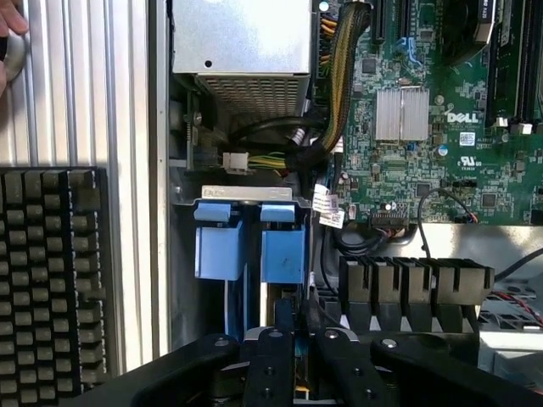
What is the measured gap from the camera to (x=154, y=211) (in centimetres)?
33.5

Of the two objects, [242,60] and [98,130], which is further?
[98,130]

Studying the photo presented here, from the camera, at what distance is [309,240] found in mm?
166

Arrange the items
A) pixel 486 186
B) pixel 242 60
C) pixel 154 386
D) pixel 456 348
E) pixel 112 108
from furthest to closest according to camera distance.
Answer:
pixel 112 108
pixel 486 186
pixel 456 348
pixel 242 60
pixel 154 386

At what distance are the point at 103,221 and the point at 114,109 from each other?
110mm

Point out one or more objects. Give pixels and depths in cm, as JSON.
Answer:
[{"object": "black keyboard", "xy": [50, 280], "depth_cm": 30.3}, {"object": "disk", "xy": [282, 254], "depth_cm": 16.6}]

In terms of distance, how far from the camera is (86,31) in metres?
0.321

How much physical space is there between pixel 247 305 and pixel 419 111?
213 mm

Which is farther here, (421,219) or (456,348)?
(421,219)

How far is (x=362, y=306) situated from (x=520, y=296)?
0.156 metres

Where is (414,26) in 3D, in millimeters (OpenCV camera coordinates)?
(123, -156, 284)

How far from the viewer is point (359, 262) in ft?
0.782

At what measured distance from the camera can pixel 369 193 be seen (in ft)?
0.980

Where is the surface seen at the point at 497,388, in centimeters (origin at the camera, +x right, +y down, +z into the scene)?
(5.4, 4.3, 7.9)

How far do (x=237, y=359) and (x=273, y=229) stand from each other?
2.97 inches

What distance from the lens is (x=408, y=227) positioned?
30.3 cm

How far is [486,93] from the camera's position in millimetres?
286

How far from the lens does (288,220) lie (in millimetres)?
161
